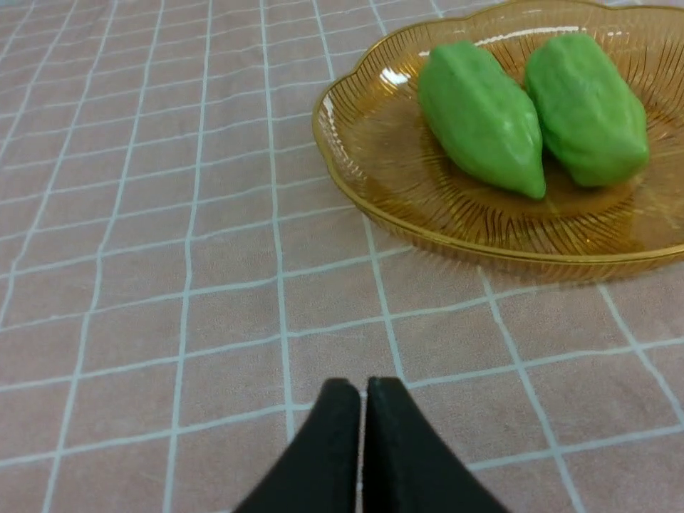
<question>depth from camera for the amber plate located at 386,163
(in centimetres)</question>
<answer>Looks like 35.1 cm.</answer>
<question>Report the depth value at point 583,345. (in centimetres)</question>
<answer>25.3 cm, roughly.</answer>
